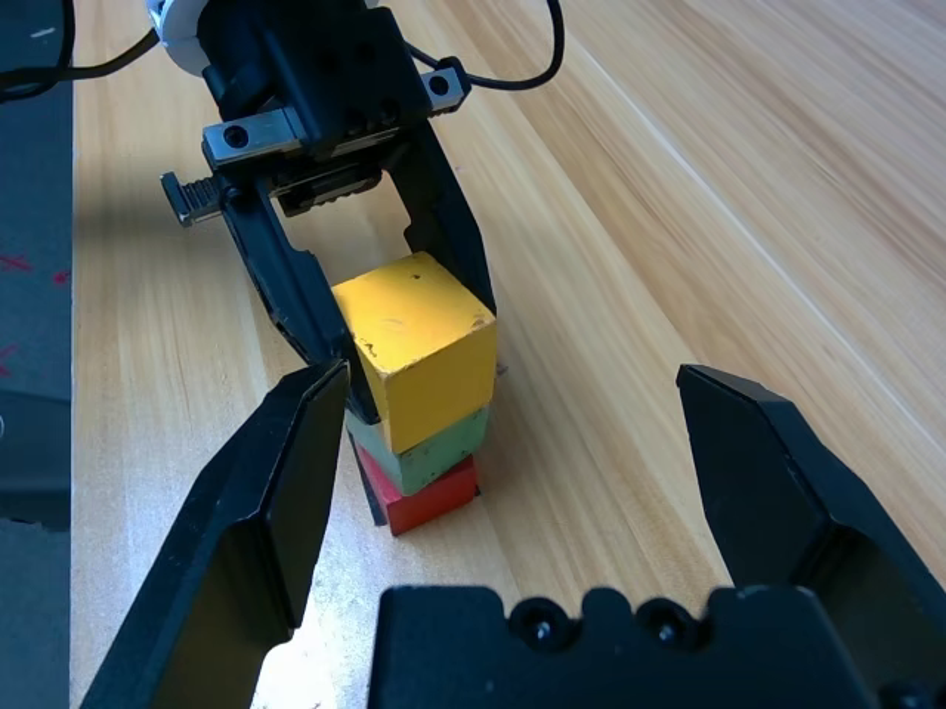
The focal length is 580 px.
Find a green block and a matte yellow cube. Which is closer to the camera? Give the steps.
Green block: pixel (411, 468), depth ≈ 21.1 cm
Matte yellow cube: pixel (422, 331), depth ≈ 17.7 cm
Compare the depths: 17.7 < 21.1
Answer: matte yellow cube
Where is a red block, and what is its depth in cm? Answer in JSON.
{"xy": [451, 491], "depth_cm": 24.5}
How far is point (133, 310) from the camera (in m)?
0.325
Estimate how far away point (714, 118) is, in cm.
43.1
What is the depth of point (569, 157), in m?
0.405
